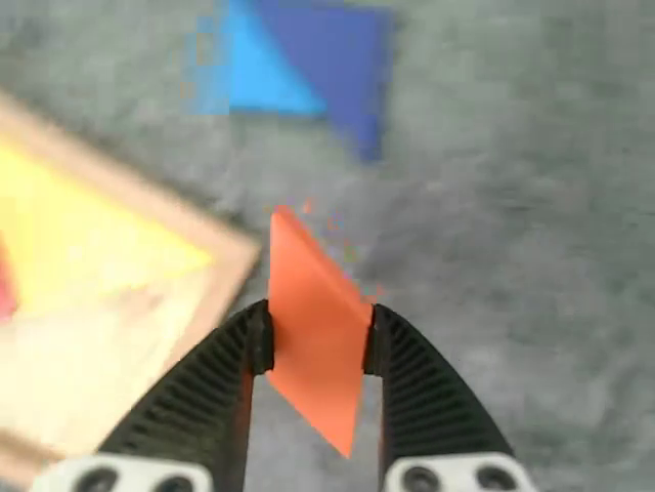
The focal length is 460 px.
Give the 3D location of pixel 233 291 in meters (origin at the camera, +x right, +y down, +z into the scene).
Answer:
(-0.037, 0.016, 0.164)

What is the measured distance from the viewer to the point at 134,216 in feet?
0.518

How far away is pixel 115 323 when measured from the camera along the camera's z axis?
0.552ft

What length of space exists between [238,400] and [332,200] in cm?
9.1

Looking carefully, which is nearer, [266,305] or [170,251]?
[266,305]

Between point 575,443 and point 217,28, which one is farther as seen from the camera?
point 575,443

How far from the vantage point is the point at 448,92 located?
16.3 cm

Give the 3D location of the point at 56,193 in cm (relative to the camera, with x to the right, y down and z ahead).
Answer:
(-9.5, -1.8, 15.6)

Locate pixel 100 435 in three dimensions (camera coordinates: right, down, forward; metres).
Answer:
(-0.091, 0.072, 0.178)

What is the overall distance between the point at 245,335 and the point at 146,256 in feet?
0.225

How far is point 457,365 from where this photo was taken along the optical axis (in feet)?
0.594

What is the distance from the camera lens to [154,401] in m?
0.088

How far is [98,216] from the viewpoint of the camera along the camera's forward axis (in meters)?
0.158

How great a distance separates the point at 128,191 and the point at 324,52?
3.15 inches

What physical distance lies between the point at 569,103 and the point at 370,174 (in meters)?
0.075

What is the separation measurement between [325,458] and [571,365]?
104 mm

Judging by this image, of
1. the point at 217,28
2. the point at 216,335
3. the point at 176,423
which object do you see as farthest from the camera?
the point at 217,28

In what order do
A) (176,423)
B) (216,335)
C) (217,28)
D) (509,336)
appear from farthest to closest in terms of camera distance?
(509,336)
(217,28)
(216,335)
(176,423)

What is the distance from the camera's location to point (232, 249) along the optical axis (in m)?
0.161

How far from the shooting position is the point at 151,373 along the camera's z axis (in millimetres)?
173

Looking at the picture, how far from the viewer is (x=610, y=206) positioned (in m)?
0.172

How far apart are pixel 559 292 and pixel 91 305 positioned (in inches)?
6.80

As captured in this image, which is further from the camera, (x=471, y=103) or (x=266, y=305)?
(x=471, y=103)
